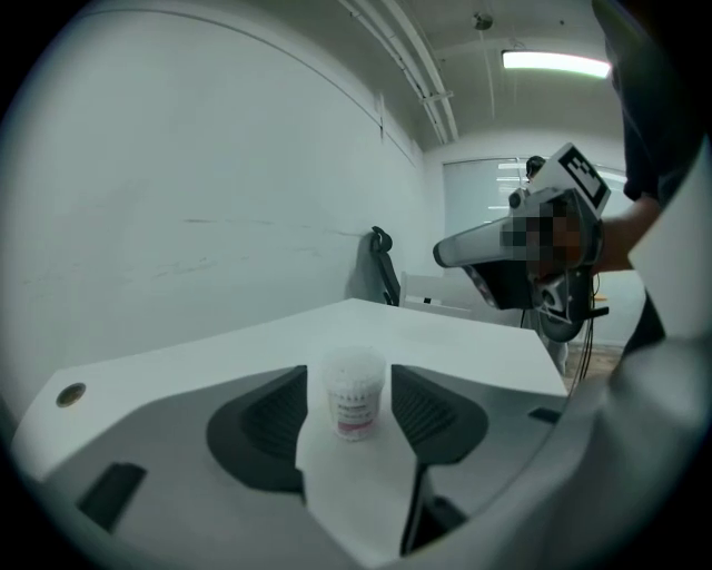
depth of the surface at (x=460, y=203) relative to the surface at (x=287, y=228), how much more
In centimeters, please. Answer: around 142.2 centimetres
